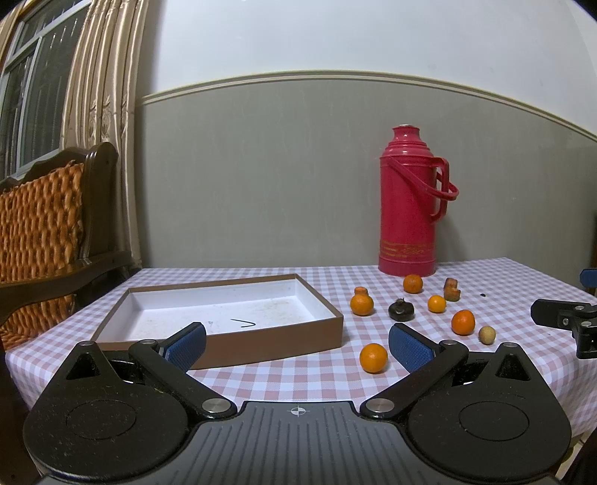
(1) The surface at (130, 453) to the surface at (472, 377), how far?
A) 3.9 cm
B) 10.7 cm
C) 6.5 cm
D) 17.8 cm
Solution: B) 10.7 cm
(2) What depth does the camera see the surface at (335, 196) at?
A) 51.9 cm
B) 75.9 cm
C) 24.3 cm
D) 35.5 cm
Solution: B) 75.9 cm
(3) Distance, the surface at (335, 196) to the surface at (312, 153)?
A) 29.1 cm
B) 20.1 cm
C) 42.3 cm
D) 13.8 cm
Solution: D) 13.8 cm
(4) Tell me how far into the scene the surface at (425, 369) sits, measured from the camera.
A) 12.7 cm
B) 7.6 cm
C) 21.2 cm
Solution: B) 7.6 cm
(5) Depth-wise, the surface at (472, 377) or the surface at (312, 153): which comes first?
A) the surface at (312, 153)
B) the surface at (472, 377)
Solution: B) the surface at (472, 377)
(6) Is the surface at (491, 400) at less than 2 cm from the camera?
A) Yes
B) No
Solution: B) No
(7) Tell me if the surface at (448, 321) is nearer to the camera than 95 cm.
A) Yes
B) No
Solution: A) Yes
